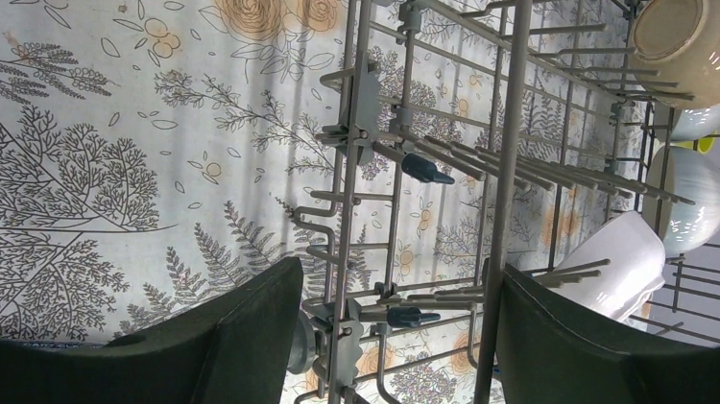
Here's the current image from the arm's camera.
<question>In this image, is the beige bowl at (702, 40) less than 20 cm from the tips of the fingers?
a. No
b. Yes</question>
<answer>a</answer>
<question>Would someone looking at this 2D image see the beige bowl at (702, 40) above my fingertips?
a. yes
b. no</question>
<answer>a</answer>
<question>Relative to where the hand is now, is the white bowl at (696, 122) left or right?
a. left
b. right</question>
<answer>b</answer>
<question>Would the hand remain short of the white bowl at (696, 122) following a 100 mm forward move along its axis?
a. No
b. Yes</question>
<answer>b</answer>
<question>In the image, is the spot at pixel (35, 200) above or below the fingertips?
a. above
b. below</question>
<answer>a</answer>
